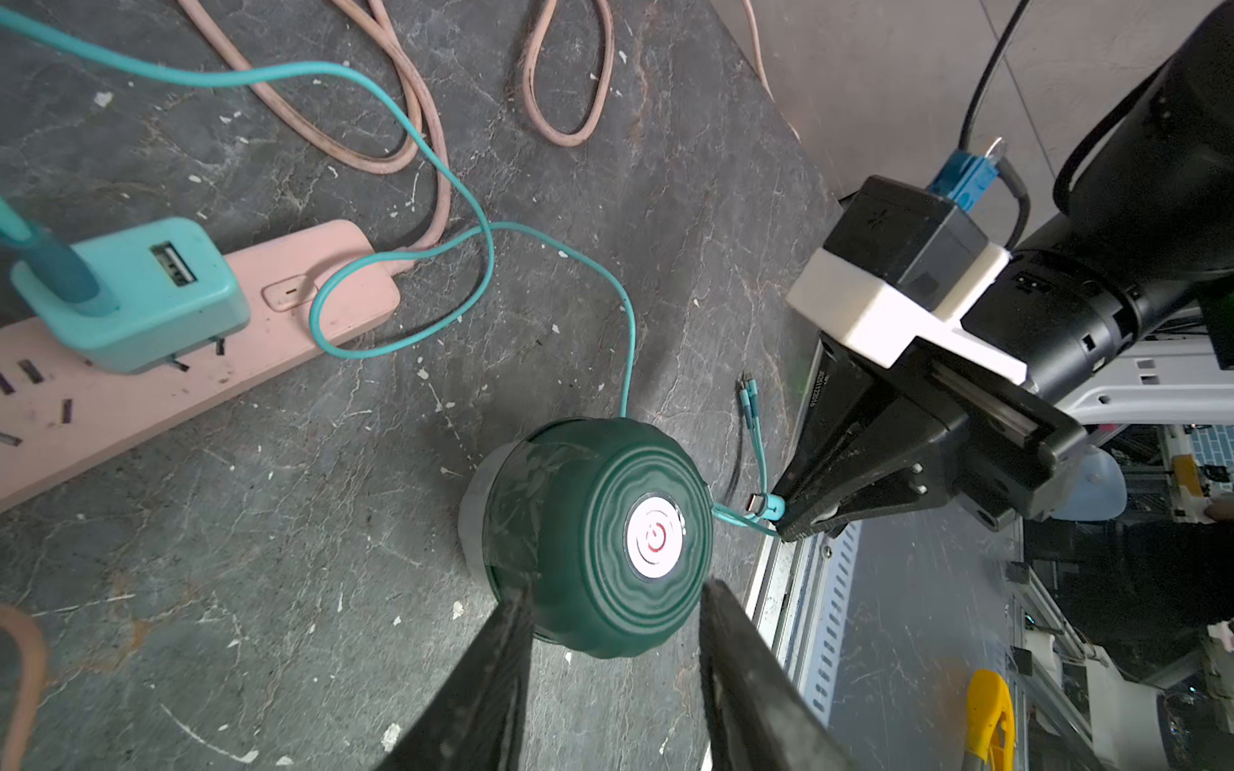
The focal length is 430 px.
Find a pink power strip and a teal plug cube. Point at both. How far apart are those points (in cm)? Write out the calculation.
Pink power strip: pixel (200, 373), depth ≈ 15.7 cm
Teal plug cube: pixel (133, 293), depth ≈ 12.0 cm
Gap in the image plane ≈ 2.7 cm
Depth gap = 15.7 − 12.0 = 3.7 cm
Straight-line distance = √(gap in the image plane² + depth gap²) = √(2.7² + 3.7²) = 4.6 cm
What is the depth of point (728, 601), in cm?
8.9
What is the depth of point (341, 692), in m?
0.18
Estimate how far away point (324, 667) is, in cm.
18.3
